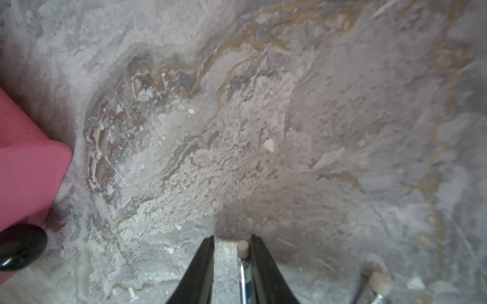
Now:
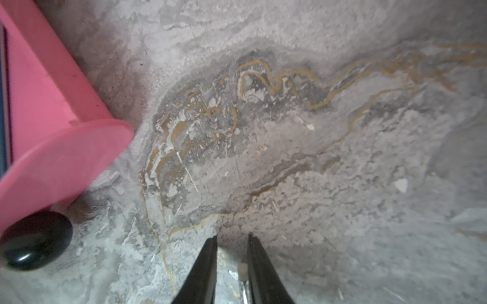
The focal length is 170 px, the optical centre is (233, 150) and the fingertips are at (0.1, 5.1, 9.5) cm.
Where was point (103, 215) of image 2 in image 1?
[70, 221]
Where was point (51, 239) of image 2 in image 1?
[26, 245]
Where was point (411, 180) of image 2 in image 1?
[275, 139]
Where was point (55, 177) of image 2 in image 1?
[20, 195]
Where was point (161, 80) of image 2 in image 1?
[80, 99]
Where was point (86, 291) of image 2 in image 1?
[75, 285]
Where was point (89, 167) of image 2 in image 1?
[48, 183]
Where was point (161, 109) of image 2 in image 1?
[86, 123]
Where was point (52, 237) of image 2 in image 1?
[27, 243]
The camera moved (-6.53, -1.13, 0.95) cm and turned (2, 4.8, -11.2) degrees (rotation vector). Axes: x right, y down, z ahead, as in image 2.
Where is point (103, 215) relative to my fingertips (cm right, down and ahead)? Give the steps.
In image 1: (70, 221)
Lens distortion: small
With the camera's turn undone = (70, 221) rotated by (-2, -4.8, 11.2) degrees = (25, 197)
Shift in x = 25 - 103 = -78 px
Pixels from centre = 25 - 233 = -208 px
Depth = (focal length * move right - pixels from centre * move ahead) / shift = (170 * (-6.53) - (-208) * 0.95) / (-78) = (-1110.1 - (-197.6)) / (-78) = -912.5 / (-78) = 11.7 cm
Right of the camera ≈ -8.9 cm
Down from the camera ≈ 4.2 cm
Offset = (right, down, depth) - fingertips = (-8.9, 4.2, 11.7) - (0.1, 5.1, 9.5) = (-9.0, -0.9, 2.2) cm
Between the fingers? no
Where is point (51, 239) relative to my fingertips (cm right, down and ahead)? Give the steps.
In image 1: (26, 245)
Lens distortion: small
With the camera's turn undone = (26, 245) rotated by (-2, -4.8, 11.2) degrees = (-36, 215)
Shift in x = -36 - 51 = -87 px
Pixels from centre = -36 - 233 = -269 px
Depth = (focal length * move right - pixels from centre * move ahead) / shift = (170 * (-6.53) - (-269) * 0.95) / (-87) = (-1110.1 - (-255.55)) / (-87) = -854.55 / (-87) = 9.8 cm
Right of the camera ≈ -10.5 cm
Down from the camera ≈ 4.8 cm
Offset = (right, down, depth) - fingertips = (-10.5, 4.8, 9.8) - (0.1, 5.1, 9.5) = (-10.6, -0.3, 0.3) cm
Between the fingers? no
